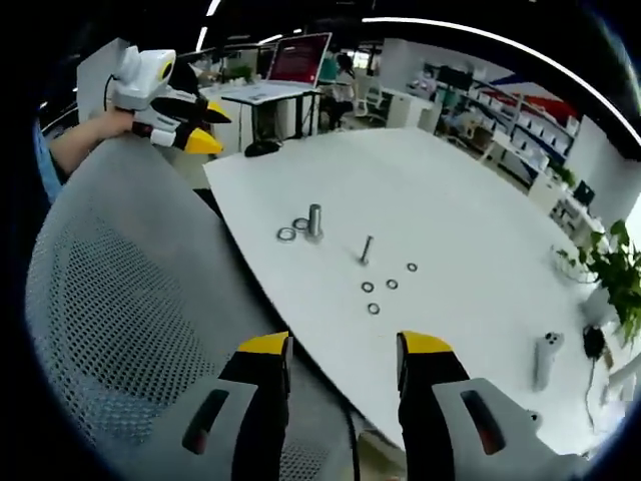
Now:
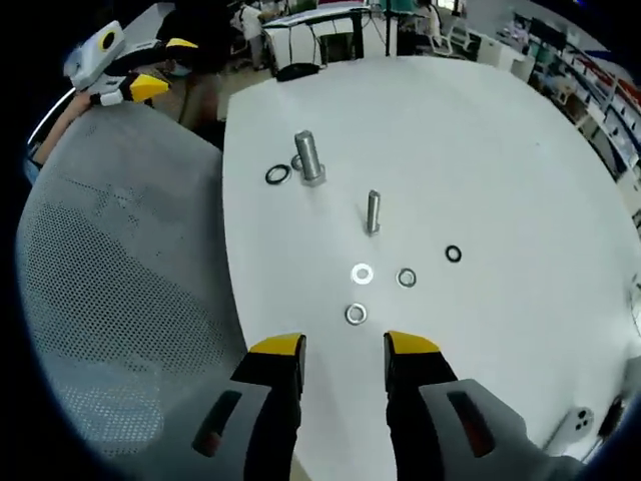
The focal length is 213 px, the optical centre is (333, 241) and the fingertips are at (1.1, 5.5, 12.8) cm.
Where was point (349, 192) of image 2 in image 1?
[342, 240]
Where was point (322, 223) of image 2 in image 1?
[331, 263]
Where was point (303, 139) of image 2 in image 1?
[315, 210]
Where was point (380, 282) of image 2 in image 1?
[378, 289]
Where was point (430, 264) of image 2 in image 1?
[401, 274]
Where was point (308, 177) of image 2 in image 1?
[314, 235]
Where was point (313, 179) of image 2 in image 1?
[317, 236]
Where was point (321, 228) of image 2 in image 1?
[331, 266]
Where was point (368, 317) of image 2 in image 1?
[379, 310]
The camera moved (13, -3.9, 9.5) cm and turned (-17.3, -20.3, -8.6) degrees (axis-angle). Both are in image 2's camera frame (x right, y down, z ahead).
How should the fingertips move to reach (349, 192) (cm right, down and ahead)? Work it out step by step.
In image 1: (342, 240)
Lens distortion: small
With the camera's turn undone = (342, 240) rotated by (17.3, 20.3, 8.6) degrees = (430, 178)
Parallax in x = 430 − 349 = 81 px
Pixels from centre = 430 − 333 = 97 px
Depth = (focal length × move right − pixels from centre × move ahead) / parallax = (213 × 13 − 97 × 9.5) / 81 = (2769 − 921.5) / 81 = 1847.5 / 81 = 22.8 cm
Right of the camera ≈ 1.7 cm
Down from the camera ≈ -5.4 cm
Offset = (right, down, depth) − fingertips = (1.7, -5.4, 22.8) − (1.1, 5.5, 12.8) = (0.6, -10.9, 10.0) cm
Between the fingers? no
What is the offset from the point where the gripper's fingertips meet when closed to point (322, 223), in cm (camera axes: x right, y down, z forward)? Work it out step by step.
In image 1: (331, 263)
Lens distortion: small
With the camera's turn undone = (331, 263) rotated by (17.3, 20.3, 8.6) degrees = (412, 202)
Parallax in x = 412 − 322 = 90 px
Pixels from centre = 412 − 333 = 79 px
Depth = (focal length × move right − pixels from centre × move ahead) / parallax = (213 × 13 − 79 × 9.5) / 90 = (2769 − 750.5) / 90 = 2018.5 / 90 = 22.4 cm
Right of the camera = (x − centre x) × depth / focal length = (322 − 333) × 22.4 / 213 = -1.2 cm
Down from the camera = (y − centre y) × depth / focal length = (223 − 241) × 22.4 / 213 = -1.9 cm
Offset = (right, down, depth) − fingertips = (-1.2, -1.9, 22.4) − (1.1, 5.5, 12.8) = (-2.3, -7.4, 9.6) cm
Between the fingers? no
